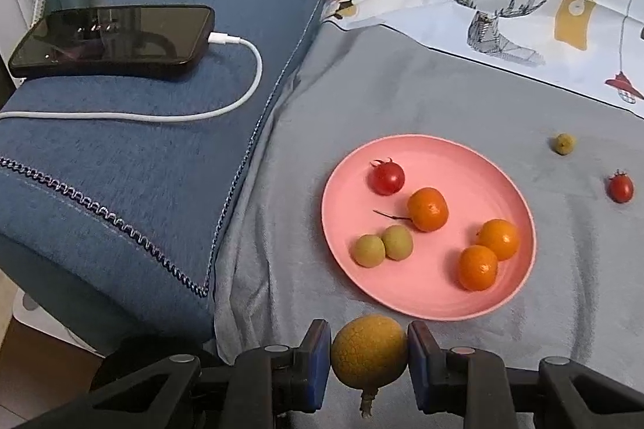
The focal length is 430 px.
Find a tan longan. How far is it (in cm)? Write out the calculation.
Position in the image: (368, 352)
Edge pixels: (345, 385), (394, 320)
Apparent size = sqrt((394 - 345)^2 + (385 - 320)^2) = 81 px
True size ≈ 2.6 cm
Depth = focal length * true size / apparent size = 430 * 2.6 / 81 = 13.8 cm
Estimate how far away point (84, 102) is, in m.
0.23
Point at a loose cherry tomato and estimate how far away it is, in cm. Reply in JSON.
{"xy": [619, 188], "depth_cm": 45.7}
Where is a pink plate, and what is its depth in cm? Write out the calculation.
Position in the image: (348, 181)
Edge pixels: (331, 172), (523, 282)
Apparent size = sqrt((523 - 331)^2 + (282 - 172)^2) = 221 px
True size ≈ 20.0 cm
Depth = focal length * true size / apparent size = 430 * 20.0 / 221 = 38.9 cm
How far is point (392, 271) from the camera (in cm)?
37.2
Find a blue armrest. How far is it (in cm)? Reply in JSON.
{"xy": [150, 163], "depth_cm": 24.4}
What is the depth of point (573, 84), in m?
0.58
